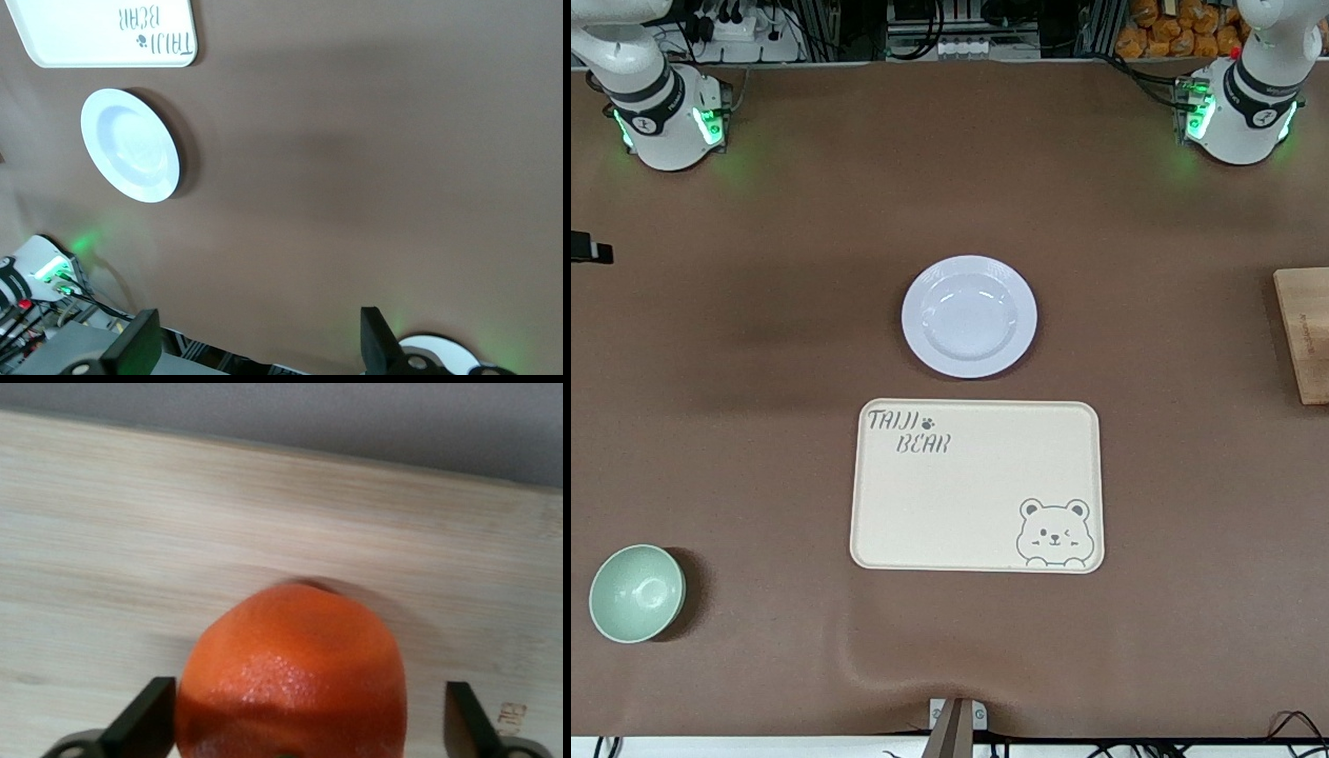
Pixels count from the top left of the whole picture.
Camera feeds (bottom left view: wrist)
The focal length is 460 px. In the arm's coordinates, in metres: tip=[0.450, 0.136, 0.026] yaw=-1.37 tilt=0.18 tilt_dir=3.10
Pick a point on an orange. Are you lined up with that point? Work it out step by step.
Orange: at (290, 698)
Going straight down, the gripper lands at: (311, 707)
Gap right in the picture ≈ -0.001 m
Gap up in the picture ≈ 0.028 m
Picture right, in the arm's axes = (cos(yaw), sin(yaw)) = (cos(-1.37), sin(-1.37)) = (0.199, -0.980)
Picture up, in the arm's axes = (-sin(yaw), cos(yaw)) = (0.980, 0.199)
Move = gap right · picture right + gap up · picture up = -0.001 · (0.199, -0.980) + 0.028 · (0.980, 0.199) = (0.027, 0.007) m
Goal = tip + move = (0.450, 0.136) + (0.027, 0.007) = (0.477, 0.143) m
Length of the move = √(0.027² + 0.007²) = 0.028 m
Lined up (within 0.02 m)? 0.028 ≥ 0.02, so no
